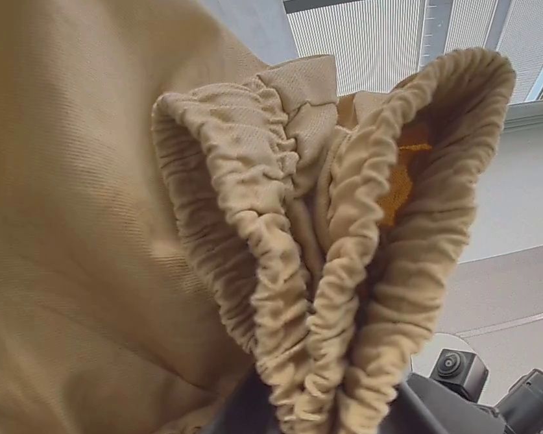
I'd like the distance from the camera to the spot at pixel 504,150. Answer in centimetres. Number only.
175.7
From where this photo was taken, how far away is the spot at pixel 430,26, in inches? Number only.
49.3
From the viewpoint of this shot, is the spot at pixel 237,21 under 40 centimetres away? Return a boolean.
False
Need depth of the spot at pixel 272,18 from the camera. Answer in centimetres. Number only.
83.8
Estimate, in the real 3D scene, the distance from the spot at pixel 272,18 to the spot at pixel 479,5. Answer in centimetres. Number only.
103.3
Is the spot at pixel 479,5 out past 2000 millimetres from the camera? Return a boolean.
False
